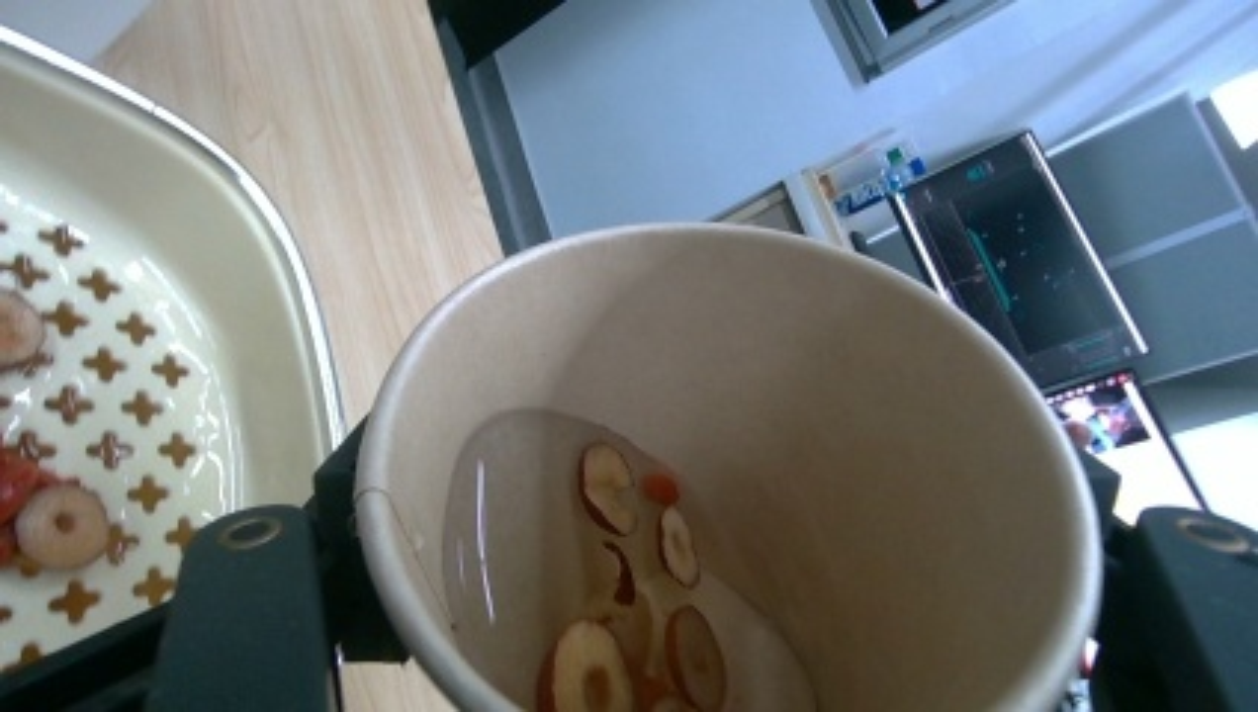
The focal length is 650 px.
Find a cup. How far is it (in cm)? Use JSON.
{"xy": [829, 369], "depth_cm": 10.3}
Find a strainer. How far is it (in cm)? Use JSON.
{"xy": [179, 280], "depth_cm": 14.9}
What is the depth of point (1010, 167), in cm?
160.4
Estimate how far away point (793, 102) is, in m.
1.420
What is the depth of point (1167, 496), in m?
1.418
